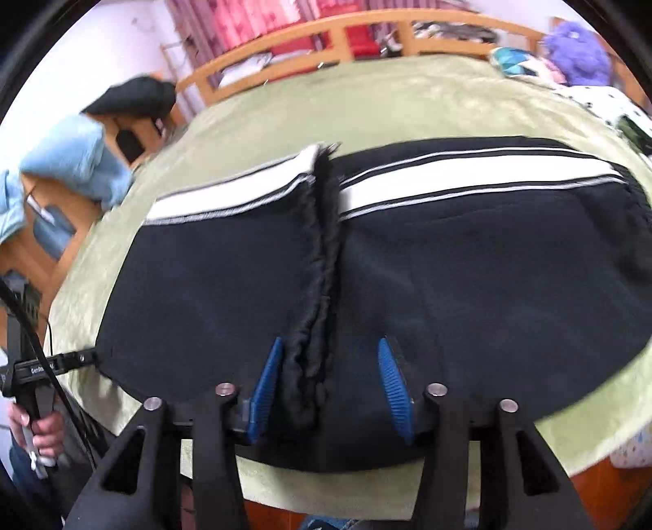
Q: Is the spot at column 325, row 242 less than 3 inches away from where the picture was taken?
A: No
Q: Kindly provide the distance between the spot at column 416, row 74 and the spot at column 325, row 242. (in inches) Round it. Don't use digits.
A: Twenty-eight inches
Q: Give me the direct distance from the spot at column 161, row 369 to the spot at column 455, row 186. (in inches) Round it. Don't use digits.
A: Eleven inches
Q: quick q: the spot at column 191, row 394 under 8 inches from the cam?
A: Yes
